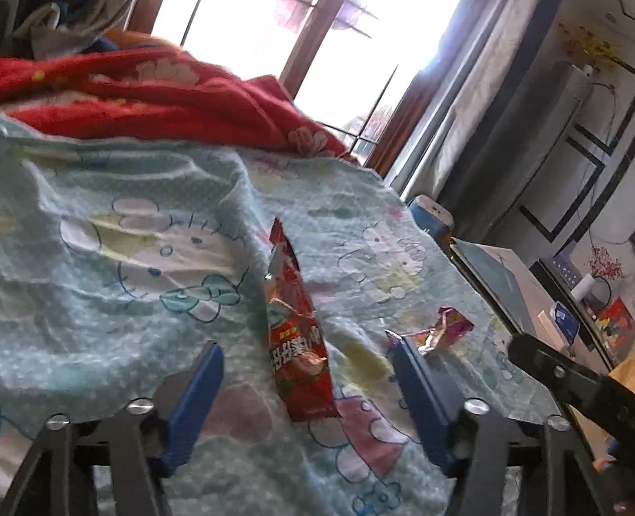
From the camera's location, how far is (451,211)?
7.251 ft

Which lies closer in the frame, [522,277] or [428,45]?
[522,277]

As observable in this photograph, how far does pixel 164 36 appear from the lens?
1.008 m

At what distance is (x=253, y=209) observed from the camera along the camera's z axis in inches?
8.85

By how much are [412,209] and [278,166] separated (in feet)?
5.279

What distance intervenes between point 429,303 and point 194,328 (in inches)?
8.35

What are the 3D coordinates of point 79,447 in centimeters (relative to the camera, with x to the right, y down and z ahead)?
(-6.1, 4.8, 4.9)

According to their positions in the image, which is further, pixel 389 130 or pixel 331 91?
pixel 389 130

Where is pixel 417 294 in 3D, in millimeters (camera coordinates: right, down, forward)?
(94, 33, 276)

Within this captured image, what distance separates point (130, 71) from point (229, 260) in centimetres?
36.3

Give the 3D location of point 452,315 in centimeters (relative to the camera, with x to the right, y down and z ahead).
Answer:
(11.0, 4.5, 22.8)

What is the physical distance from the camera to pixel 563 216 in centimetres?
182.7

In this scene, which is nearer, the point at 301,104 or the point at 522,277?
the point at 522,277

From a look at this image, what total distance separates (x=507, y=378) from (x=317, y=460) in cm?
23.0

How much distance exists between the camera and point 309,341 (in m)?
0.142

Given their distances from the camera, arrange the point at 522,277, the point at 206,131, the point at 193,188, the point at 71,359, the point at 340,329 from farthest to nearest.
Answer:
the point at 522,277
the point at 206,131
the point at 193,188
the point at 340,329
the point at 71,359

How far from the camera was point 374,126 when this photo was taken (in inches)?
73.77

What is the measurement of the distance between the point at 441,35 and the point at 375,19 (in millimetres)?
465

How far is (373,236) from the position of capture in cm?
32.2

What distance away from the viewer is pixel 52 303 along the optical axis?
110mm

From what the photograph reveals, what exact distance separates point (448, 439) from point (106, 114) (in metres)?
0.339

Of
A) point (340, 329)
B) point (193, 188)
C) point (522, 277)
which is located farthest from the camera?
point (522, 277)

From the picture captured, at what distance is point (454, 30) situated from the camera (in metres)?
1.395
